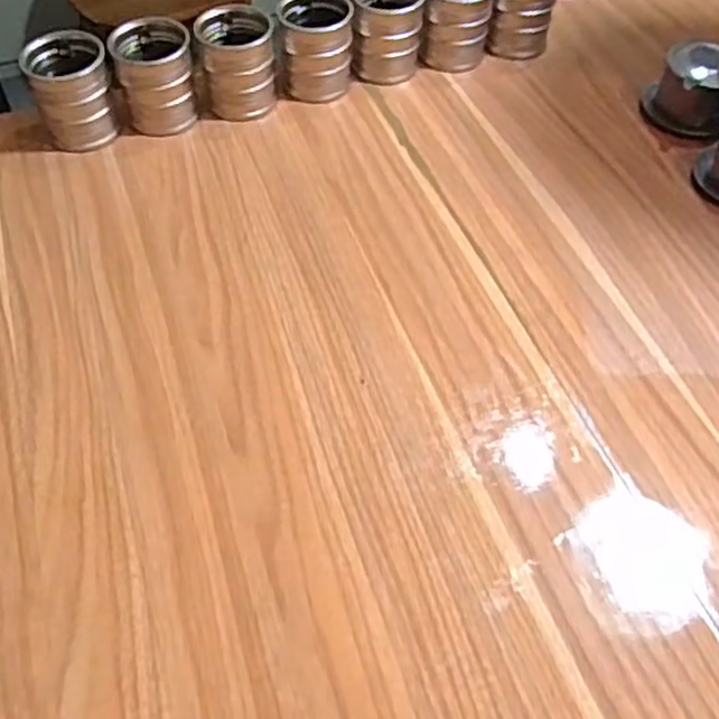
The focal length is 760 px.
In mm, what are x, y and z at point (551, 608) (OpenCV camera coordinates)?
(120, 155, 499)

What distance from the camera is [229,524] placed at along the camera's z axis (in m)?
0.53

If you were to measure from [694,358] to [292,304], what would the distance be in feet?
1.06

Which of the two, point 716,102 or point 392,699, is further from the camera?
point 716,102

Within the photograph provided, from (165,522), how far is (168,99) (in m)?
0.42

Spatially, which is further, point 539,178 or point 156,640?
point 539,178

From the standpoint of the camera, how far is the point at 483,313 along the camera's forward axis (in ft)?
2.06

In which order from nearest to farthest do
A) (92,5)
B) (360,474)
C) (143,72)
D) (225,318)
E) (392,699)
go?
1. (392,699)
2. (360,474)
3. (225,318)
4. (143,72)
5. (92,5)

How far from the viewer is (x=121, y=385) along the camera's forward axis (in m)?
0.59

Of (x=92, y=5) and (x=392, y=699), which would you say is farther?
(x=92, y=5)

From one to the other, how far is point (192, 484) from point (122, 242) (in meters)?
0.24

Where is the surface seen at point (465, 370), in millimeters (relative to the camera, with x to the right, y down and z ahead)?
(82, 7, 596)

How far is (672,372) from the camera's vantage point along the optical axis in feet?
1.97

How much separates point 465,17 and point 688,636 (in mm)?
606

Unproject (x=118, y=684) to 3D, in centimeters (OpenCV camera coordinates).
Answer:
(-14.2, 19.0, 47.0)

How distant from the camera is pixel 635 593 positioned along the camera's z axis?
0.51 meters

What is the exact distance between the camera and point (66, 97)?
691mm

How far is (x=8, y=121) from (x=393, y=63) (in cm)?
40.4

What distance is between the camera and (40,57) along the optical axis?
693mm

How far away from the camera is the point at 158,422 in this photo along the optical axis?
568 millimetres

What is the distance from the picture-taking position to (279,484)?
544 mm

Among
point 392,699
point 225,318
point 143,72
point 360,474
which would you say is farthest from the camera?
point 143,72

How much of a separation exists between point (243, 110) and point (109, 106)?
0.13m
